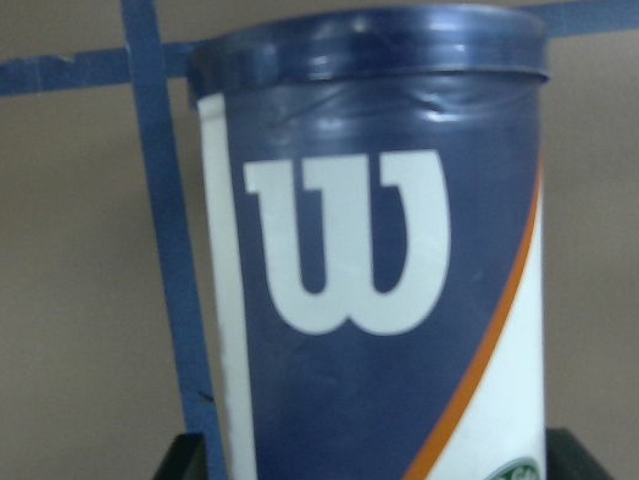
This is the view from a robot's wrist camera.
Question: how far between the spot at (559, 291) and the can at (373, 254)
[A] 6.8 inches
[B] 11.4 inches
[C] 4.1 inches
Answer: C

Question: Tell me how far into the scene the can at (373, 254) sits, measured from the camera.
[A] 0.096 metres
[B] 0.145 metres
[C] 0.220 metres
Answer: A

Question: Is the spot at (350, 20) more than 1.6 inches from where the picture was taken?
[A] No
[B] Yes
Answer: B

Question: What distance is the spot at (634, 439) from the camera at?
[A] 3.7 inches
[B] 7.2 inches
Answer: B

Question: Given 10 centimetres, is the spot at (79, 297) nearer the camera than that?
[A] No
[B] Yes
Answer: A

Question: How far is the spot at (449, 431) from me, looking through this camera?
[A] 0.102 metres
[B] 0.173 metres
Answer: A

